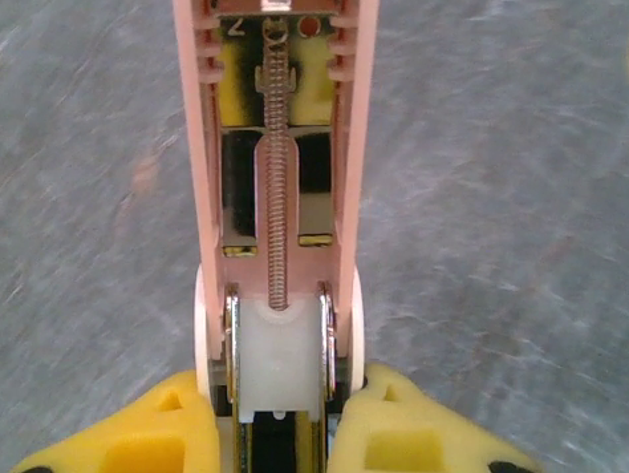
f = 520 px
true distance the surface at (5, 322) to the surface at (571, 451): 0.23 m
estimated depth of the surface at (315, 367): 0.09 m
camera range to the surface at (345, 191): 0.07 m
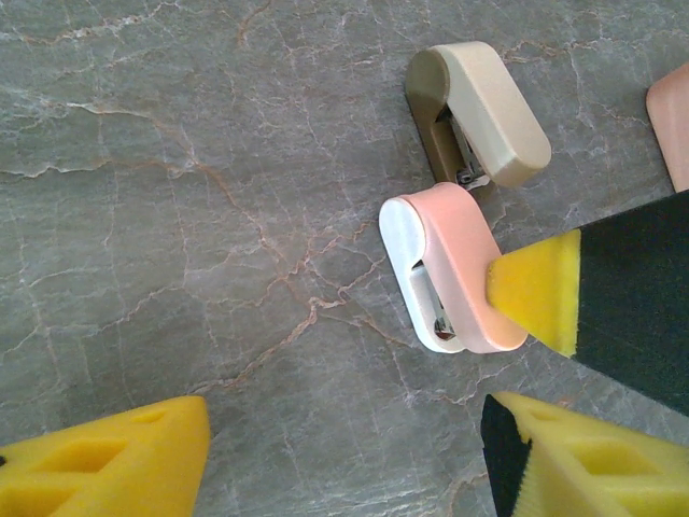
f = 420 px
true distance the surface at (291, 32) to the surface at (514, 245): 0.14 m
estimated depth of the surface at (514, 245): 0.20 m
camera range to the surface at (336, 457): 0.15 m
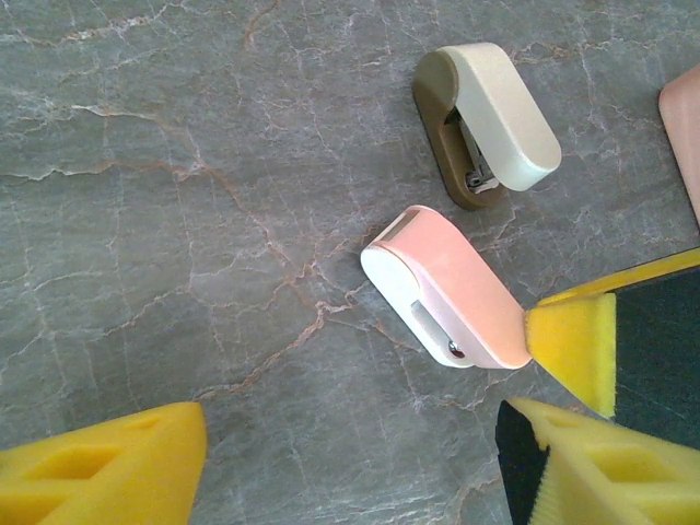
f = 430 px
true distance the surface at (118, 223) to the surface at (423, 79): 0.13 m
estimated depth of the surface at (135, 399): 0.13 m
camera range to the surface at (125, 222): 0.14 m
